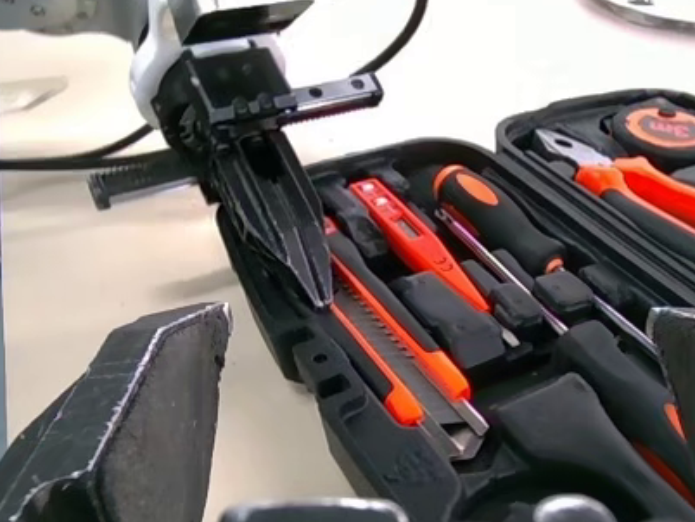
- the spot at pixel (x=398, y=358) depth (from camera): 233 mm
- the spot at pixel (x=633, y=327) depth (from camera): 243 mm
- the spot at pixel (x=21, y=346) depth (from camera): 275 mm
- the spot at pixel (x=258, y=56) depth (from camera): 263 mm
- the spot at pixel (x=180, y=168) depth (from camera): 286 mm
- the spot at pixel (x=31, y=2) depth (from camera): 306 mm
